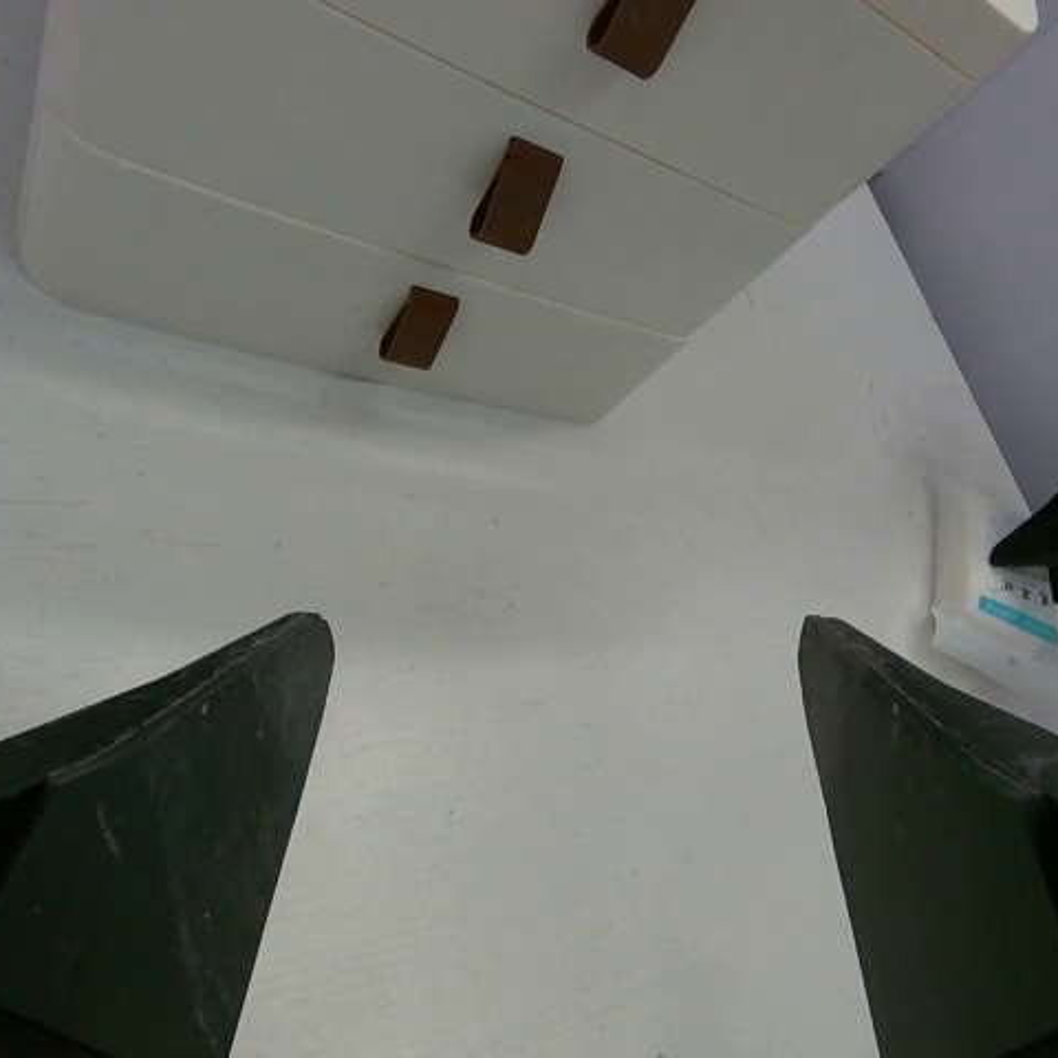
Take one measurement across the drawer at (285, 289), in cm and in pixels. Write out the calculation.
Real size ≈ 25.3 cm
Edge pixels: (25, 193), (608, 408)
Apparent size = √((608 - 25)² + (408 - 193)²) = 621 px
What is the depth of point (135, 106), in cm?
24.2
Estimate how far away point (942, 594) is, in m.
0.56
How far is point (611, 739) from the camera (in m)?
0.37
